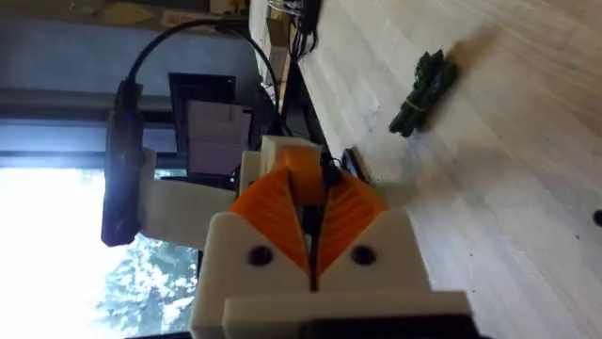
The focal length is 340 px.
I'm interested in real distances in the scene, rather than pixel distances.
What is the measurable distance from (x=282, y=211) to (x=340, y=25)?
52.4 centimetres

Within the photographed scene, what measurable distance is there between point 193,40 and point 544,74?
2.985 metres

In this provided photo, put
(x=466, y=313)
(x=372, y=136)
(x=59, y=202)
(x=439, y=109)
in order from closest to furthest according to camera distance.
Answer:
1. (x=466, y=313)
2. (x=439, y=109)
3. (x=372, y=136)
4. (x=59, y=202)

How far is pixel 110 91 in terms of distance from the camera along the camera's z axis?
289.0 centimetres

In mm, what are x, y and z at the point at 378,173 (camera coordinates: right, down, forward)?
(98, 12, 462)

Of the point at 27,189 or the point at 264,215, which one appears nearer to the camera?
the point at 264,215

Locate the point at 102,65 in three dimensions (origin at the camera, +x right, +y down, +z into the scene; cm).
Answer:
(-163.2, -79.9, 276.3)

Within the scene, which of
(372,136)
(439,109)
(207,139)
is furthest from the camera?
(207,139)

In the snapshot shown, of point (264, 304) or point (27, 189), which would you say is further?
point (27, 189)

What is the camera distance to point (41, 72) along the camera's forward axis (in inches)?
105.71

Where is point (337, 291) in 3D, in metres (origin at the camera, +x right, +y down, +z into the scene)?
(0.011, 0.043, 0.117)

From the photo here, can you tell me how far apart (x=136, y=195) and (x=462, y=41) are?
0.329 metres

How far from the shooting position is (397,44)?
422 millimetres

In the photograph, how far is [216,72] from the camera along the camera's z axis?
303.6 centimetres

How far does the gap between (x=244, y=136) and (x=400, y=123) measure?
93.2 cm

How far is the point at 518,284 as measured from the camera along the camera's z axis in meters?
0.253

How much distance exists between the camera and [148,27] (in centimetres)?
276.3

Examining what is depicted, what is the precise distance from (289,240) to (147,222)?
0.223m

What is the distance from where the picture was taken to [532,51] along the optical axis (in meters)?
0.245

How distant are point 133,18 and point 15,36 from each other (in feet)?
2.668

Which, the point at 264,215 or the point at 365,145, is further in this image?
the point at 365,145

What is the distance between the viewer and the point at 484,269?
28.4cm

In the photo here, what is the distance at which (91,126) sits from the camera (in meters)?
2.903
